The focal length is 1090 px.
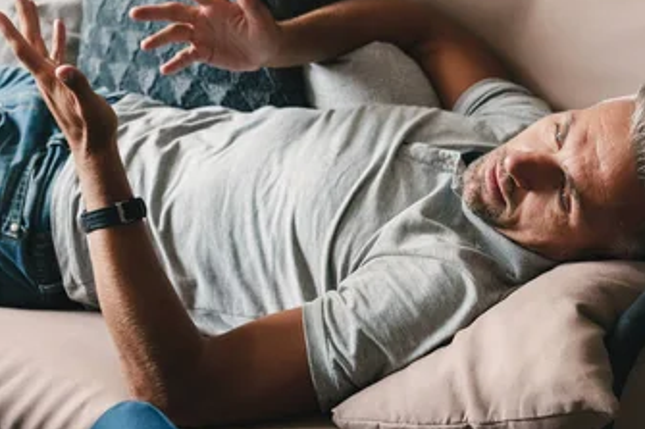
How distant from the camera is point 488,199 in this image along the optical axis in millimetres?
1372

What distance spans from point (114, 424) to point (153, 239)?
1.95 feet

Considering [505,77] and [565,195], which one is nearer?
[565,195]

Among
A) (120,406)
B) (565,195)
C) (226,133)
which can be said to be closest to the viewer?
(120,406)

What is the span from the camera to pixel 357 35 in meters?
1.68

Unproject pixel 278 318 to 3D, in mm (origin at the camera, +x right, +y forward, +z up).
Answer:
(-53, 1299, -123)

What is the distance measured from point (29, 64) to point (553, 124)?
666 millimetres

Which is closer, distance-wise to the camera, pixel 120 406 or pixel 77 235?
pixel 120 406

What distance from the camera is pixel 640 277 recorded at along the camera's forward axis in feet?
4.17

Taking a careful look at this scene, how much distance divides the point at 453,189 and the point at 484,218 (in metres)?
0.07

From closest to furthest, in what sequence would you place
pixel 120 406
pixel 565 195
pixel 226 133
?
1. pixel 120 406
2. pixel 565 195
3. pixel 226 133

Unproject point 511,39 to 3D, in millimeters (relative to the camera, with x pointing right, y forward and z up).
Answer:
(291, 1705, 271)

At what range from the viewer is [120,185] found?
4.46 feet

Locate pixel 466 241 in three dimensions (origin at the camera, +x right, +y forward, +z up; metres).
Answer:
(0.18, 1.38, -0.03)

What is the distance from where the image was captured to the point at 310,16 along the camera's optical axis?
1.66 meters

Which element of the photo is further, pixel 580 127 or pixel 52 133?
pixel 52 133

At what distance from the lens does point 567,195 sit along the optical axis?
52.1 inches

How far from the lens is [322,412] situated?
1312 millimetres

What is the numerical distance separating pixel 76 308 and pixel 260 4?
0.52m

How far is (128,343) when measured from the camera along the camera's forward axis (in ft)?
4.17

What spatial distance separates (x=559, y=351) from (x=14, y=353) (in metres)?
0.70

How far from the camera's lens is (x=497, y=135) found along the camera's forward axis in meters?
1.52

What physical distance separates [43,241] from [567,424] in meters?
0.79
